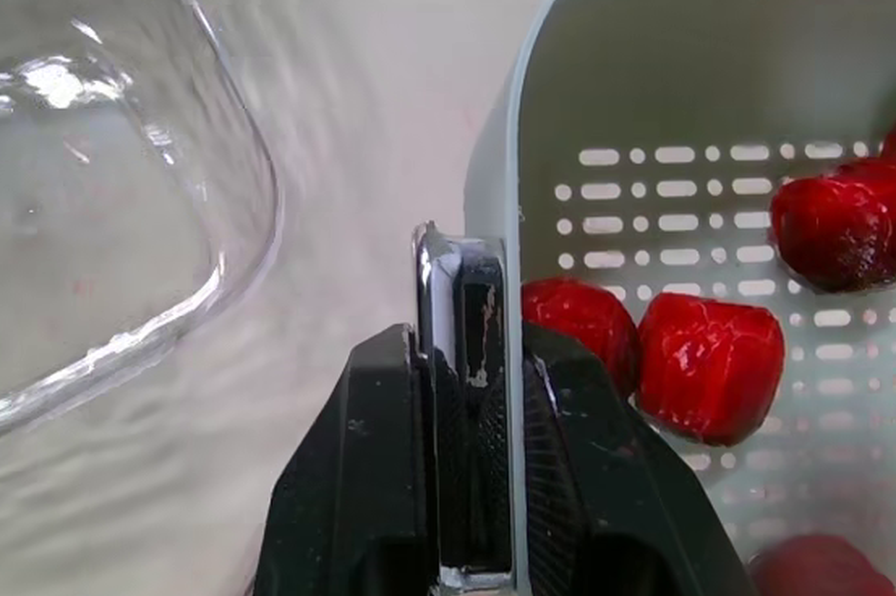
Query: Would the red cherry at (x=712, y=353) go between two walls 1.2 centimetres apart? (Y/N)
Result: N
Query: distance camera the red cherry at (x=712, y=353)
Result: 11.6 centimetres
